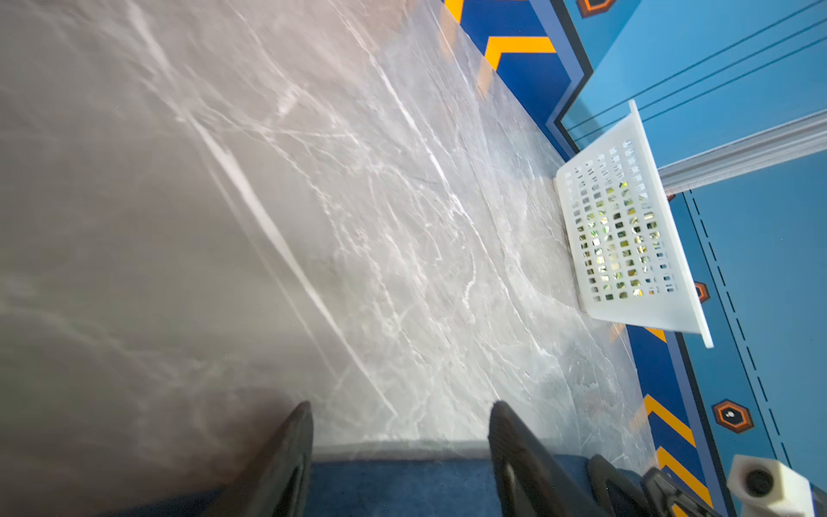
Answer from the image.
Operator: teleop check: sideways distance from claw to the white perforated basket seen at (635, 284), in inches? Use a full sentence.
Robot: Taken left-right from the claw, the white perforated basket is located 10.1 in to the right.
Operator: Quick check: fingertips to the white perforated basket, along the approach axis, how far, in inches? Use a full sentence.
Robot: Only counting the approach direction, the white perforated basket is forward of the fingertip plane by 8.0 in.
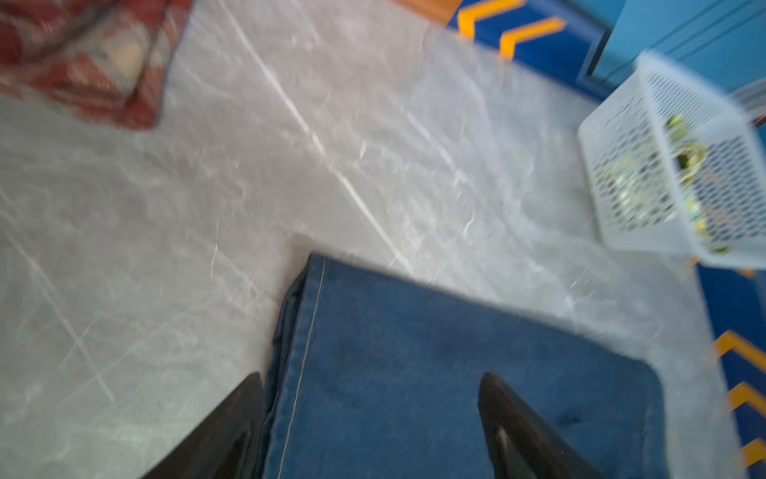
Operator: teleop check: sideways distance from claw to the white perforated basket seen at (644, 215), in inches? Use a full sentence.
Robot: Taken left-right from the claw, the white perforated basket is located 13.8 in to the right.
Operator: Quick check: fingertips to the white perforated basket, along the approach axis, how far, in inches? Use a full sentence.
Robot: Only counting the approach direction, the white perforated basket is forward of the fingertip plane by 9.8 in.
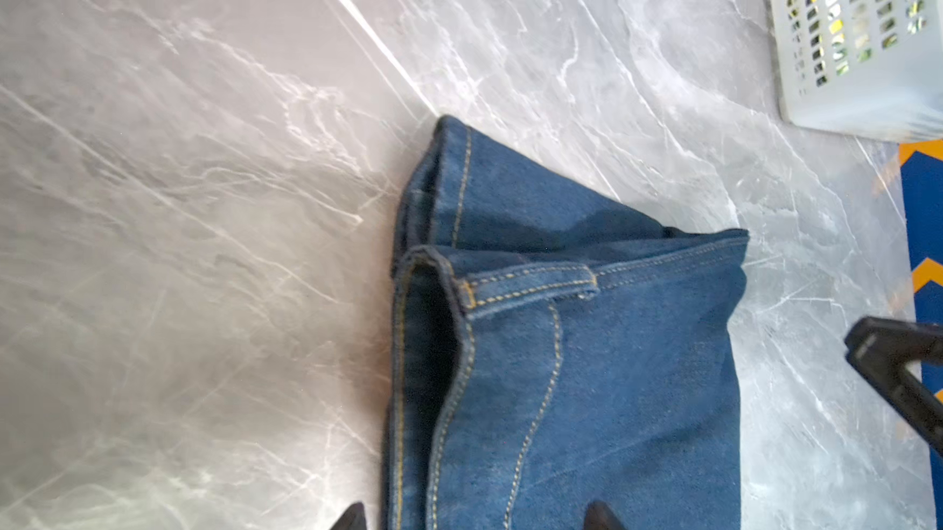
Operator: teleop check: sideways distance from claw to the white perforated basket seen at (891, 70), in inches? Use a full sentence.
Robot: Taken left-right from the claw, the white perforated basket is located 11.7 in to the right.
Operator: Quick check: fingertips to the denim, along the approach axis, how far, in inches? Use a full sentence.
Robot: Only counting the approach direction, the denim is forward of the fingertip plane by 1.9 in.
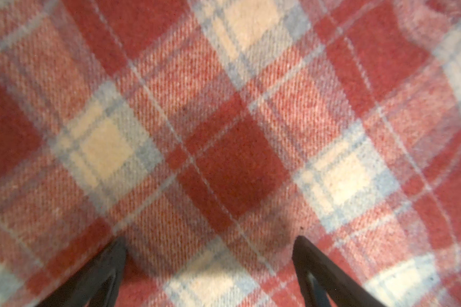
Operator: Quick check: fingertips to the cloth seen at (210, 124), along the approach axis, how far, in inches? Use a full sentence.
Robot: Only counting the approach direction, the cloth is forward of the fingertip plane by 0.9 in.
